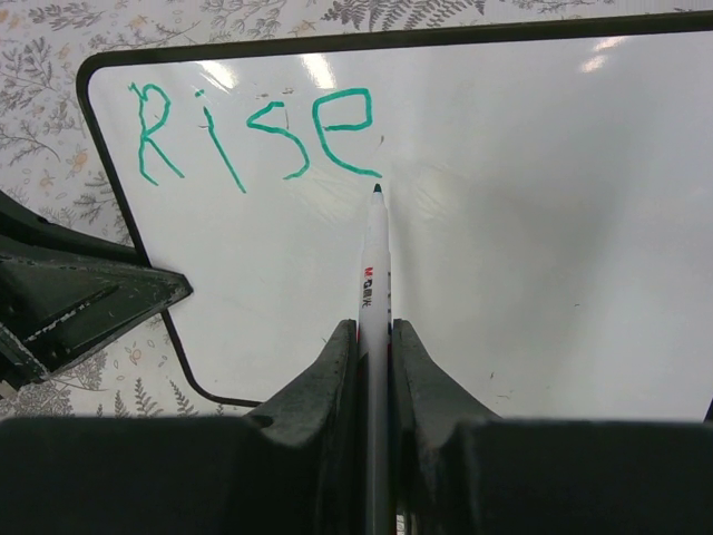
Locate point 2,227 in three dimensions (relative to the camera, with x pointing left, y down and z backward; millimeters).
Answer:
(181, -20, -252)

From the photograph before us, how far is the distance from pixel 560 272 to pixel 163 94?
7.47 inches

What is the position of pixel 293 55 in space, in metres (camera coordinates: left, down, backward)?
(0.025, -0.084, -0.192)

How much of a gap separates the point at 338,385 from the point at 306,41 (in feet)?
0.488

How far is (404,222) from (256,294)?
96mm

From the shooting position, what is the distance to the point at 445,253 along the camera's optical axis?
0.705ft

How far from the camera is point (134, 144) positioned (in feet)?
0.760

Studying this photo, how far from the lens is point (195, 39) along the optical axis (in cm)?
46.3

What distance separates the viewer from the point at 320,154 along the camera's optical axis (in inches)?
8.17

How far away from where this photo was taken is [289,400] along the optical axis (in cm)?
8.7

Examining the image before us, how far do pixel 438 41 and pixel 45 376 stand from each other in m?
0.245

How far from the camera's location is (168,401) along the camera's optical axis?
0.359m

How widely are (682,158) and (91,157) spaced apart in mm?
467

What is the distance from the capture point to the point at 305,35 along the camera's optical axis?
1.396ft

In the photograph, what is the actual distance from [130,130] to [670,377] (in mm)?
276

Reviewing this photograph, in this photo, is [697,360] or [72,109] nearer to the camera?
[697,360]

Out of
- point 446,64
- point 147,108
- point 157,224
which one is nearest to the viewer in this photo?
point 446,64

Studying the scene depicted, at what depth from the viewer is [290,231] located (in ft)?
0.763

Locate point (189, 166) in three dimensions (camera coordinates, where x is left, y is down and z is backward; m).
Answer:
(0.078, -0.047, -0.229)

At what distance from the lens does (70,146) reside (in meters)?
0.468

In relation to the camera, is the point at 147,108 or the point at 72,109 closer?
the point at 147,108

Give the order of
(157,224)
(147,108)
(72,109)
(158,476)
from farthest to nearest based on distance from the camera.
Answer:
1. (72,109)
2. (157,224)
3. (147,108)
4. (158,476)

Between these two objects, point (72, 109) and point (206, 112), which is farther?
point (72, 109)
